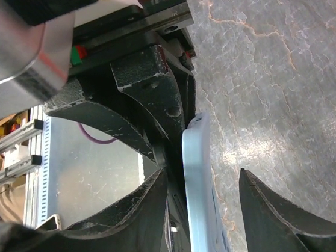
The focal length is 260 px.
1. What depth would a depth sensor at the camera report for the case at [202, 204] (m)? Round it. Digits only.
0.16
